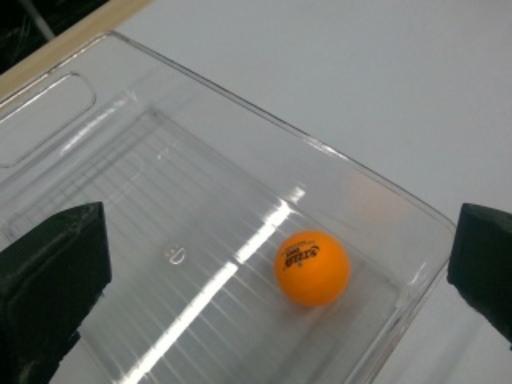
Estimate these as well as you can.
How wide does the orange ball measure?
1.5 in
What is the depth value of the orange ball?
6.8 in
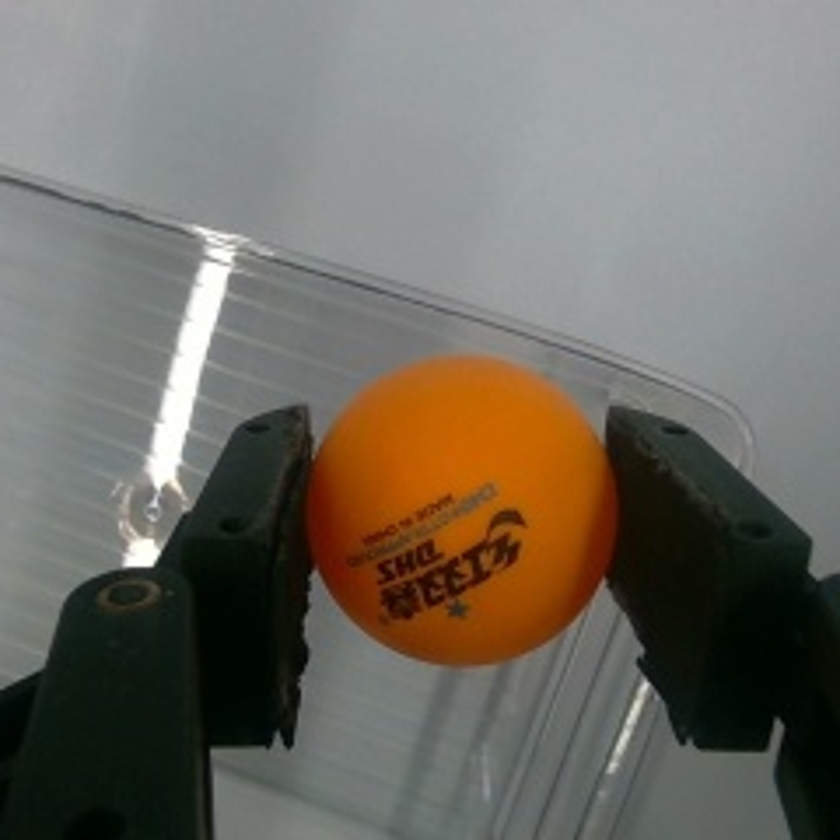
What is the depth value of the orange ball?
3.0 in
